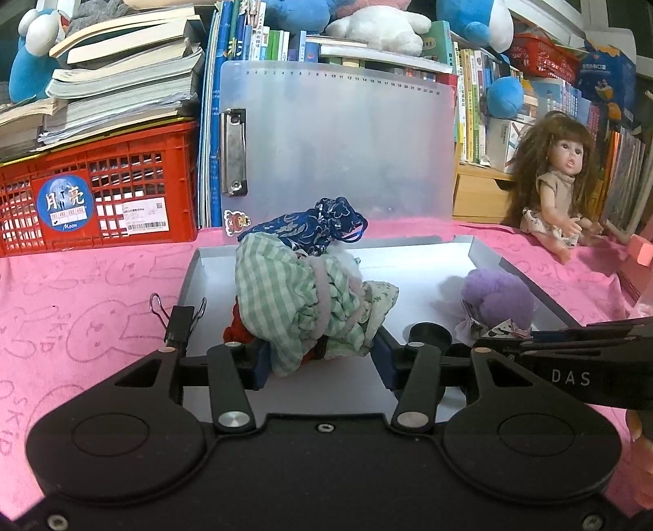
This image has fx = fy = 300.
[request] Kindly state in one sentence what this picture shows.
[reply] The picture shows a black gripper at a bundle of patterned fabric over a shallow white box on a pink cloth, with books, plush toys and a doll in the background.
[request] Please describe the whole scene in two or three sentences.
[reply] A black two-jawed gripper reaches over a shallow white box on a pink cloth, with a bundle of fabric, including green checked and navy patterned pieces, between its jaws. A fluffy purple item also lies in the box. Behind it are a red plastic crate topped with stacked papers, a translucent clipboard, rows of books, plush toys and a long-haired doll.
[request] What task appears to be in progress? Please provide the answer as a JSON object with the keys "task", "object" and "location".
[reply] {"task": "grasping or placing an item", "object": "bundle of patterned fabric", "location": "shallow white box"}
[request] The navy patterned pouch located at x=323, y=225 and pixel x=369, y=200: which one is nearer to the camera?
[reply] navy patterned pouch located at x=323, y=225
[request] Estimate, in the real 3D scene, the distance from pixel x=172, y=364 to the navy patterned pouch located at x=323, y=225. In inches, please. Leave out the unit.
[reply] 6.3
